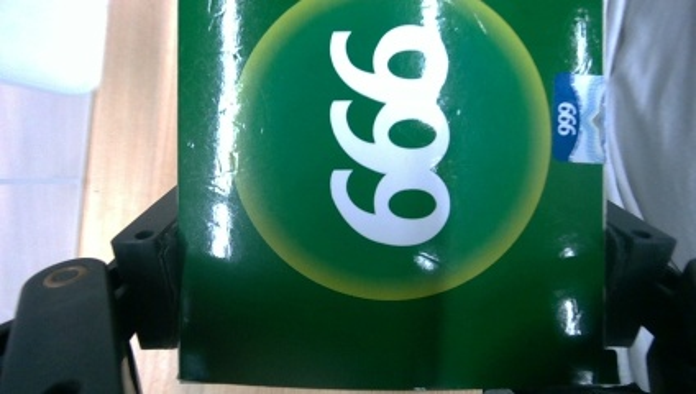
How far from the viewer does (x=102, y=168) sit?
0.150 meters

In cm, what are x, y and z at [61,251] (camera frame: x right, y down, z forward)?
(-12.4, 2.4, 15.3)

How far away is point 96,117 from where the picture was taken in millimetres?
150

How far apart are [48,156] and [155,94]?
0.177 ft

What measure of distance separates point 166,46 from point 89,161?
0.059m

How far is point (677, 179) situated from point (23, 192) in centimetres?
29.5

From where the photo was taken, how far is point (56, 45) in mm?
148

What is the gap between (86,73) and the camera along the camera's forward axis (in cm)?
14.9

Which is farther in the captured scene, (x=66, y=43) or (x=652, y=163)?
(x=652, y=163)

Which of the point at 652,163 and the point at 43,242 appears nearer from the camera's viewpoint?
the point at 43,242

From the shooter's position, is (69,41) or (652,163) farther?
(652,163)

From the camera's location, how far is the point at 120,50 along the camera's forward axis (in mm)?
148

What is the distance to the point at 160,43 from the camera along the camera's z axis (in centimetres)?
14.7

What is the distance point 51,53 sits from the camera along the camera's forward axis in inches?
5.84

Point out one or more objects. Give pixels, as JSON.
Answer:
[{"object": "carton", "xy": [386, 164]}]

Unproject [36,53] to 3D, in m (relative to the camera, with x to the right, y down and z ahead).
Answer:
(-0.131, -0.060, 0.148)

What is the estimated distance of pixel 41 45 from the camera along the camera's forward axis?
14.8 cm

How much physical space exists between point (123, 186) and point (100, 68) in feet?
0.165
